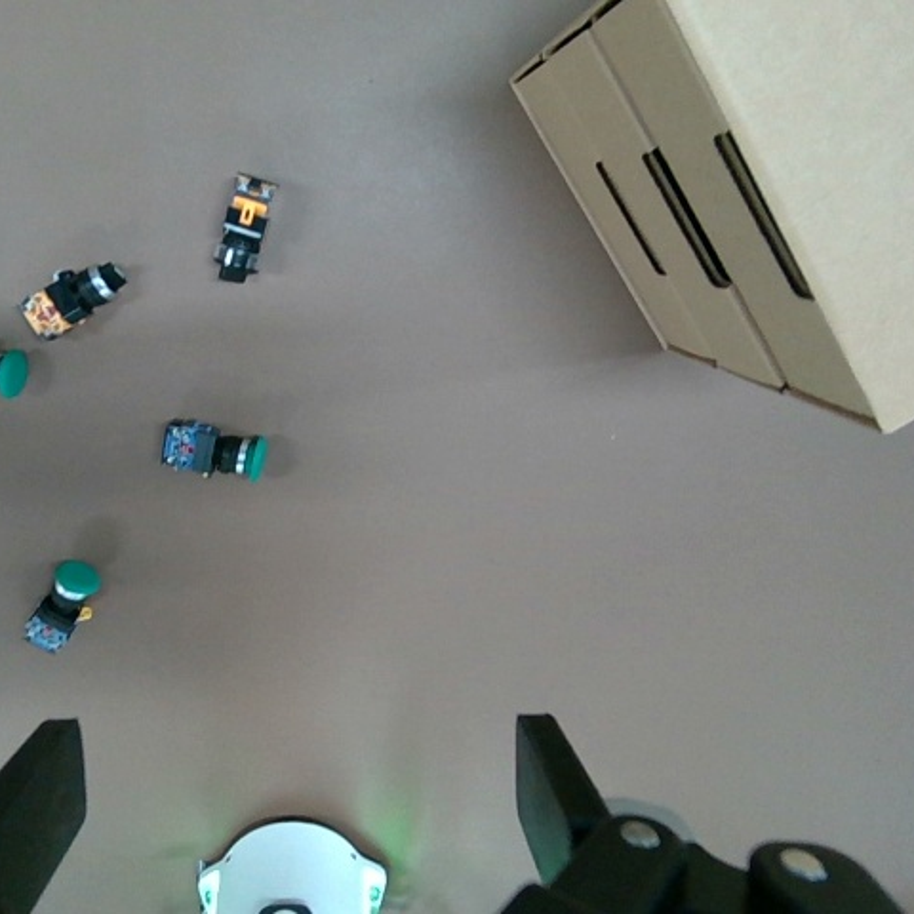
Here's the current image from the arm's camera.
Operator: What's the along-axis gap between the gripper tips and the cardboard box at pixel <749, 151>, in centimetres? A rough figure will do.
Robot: Approx. 17 cm.
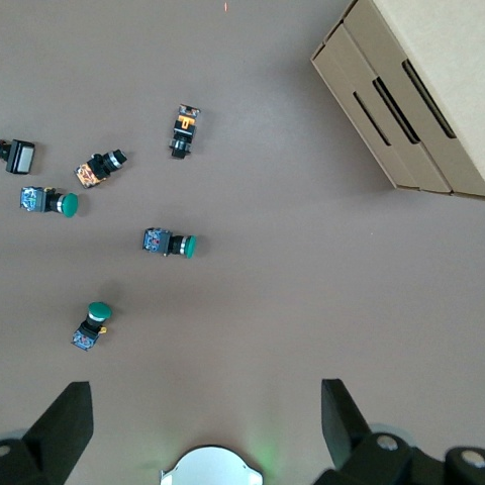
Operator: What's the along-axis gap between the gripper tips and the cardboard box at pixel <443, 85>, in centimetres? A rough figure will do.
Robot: Approx. 21 cm.
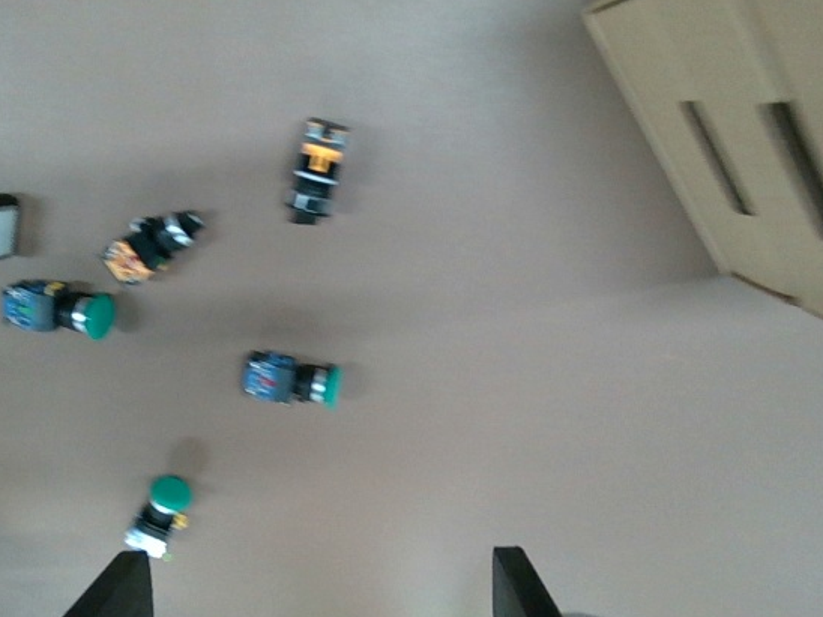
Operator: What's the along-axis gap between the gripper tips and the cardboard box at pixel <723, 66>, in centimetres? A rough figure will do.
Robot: Approx. 16 cm.
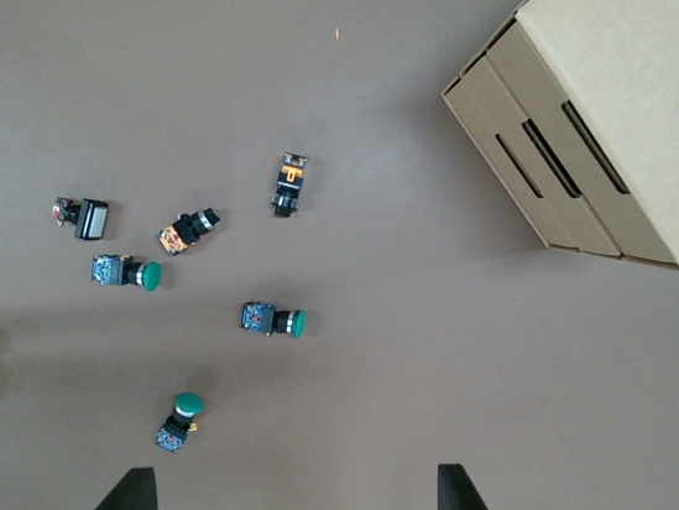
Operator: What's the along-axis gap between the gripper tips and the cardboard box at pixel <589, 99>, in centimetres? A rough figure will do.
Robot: Approx. 21 cm.
